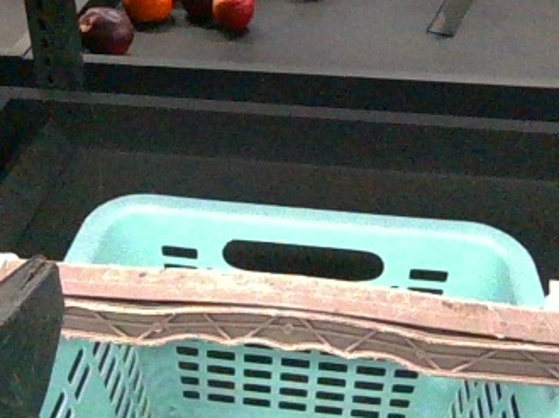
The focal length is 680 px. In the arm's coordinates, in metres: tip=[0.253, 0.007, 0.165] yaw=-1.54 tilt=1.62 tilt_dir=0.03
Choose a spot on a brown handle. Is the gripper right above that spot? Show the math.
Brown handle: at (307, 324)
Spot straight below the gripper: below the image
Error right in the image: about 0.007 m
Error up in the image: about 0.095 m
Image right, in the arm's axes = (cos(yaw), sin(yaw)) = (cos(-1.54), sin(-1.54)) = (0.031, -1.000)
Image up, in the arm's axes = (-sin(yaw), cos(yaw)) = (1.000, 0.031)
Move = error right * image right + error up * image up = 0.007 * (0.031, -1.000) + 0.095 * (1.000, 0.031) = (0.095, -0.004) m
Goal = tip + move = (0.253, 0.007) + (0.095, -0.004) = (0.348, 0.003) m
Length of the move = sqrt(0.095^2 + (-0.004)^2) = 0.095 m
Lined up (within 0.02 m)? 0.095 >= 0.02, so no
